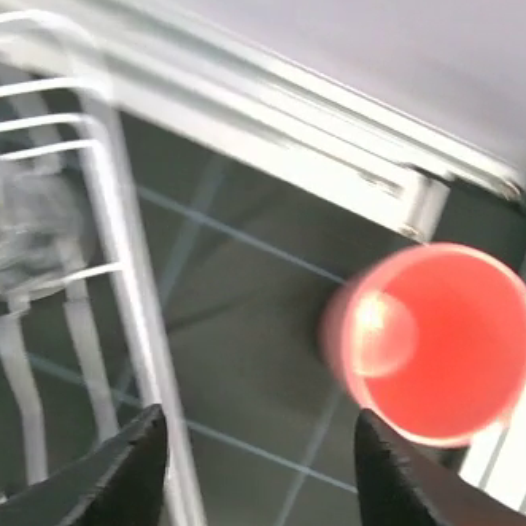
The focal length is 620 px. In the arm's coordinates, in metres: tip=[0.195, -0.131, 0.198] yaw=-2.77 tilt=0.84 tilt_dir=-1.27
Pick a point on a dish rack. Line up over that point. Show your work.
Dish rack: pixel (96, 146)
Where the gripper would land: (241, 372)
Error right in the image ≈ -0.077 m
Error up in the image ≈ 0.119 m
Image right, in the arm's axes = (cos(yaw), sin(yaw)) = (cos(-2.77), sin(-2.77)) = (-0.932, -0.363)
Image up, in the arm's axes = (-sin(yaw), cos(yaw)) = (0.363, -0.932)
Move = error right × image right + error up × image up = -0.077 × (-0.932, -0.363) + 0.119 × (0.363, -0.932) = (0.115, -0.083) m
Target = tip + move = (0.195, -0.131) + (0.115, -0.083) = (0.310, -0.214) m
Distance to move = √(0.115² + (-0.083)²) = 0.142 m
Already lined up (within 0.02 m)? 0.142 ≥ 0.02, so no
